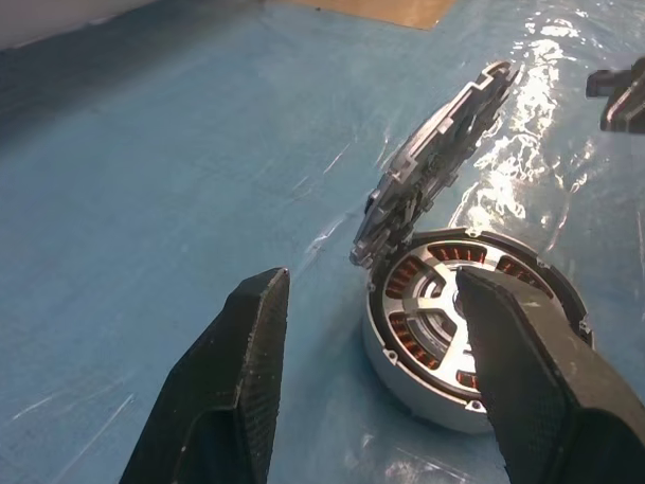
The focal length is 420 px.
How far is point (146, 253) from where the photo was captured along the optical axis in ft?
0.77

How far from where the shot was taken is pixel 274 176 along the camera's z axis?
0.29m

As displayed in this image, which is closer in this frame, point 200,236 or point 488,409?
point 488,409

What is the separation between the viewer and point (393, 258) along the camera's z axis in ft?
0.63

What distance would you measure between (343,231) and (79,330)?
0.15 meters

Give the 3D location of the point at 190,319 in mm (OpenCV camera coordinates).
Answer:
(-65, 38, 205)

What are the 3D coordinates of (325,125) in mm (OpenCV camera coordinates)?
(3, -93, 331)

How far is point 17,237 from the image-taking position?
0.802 ft

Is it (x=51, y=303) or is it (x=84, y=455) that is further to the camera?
(x=51, y=303)

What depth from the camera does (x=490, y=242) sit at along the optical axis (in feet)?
0.65

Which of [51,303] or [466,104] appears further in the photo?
[51,303]

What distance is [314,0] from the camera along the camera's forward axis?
555mm

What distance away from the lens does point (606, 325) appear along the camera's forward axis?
0.656 feet

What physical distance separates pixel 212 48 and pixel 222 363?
0.45 m

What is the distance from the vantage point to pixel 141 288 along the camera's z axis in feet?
0.72

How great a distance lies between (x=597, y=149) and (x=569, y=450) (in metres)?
0.32

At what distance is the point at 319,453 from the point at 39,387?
125 millimetres

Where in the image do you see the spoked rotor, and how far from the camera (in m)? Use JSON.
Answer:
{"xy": [432, 303], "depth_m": 0.174}
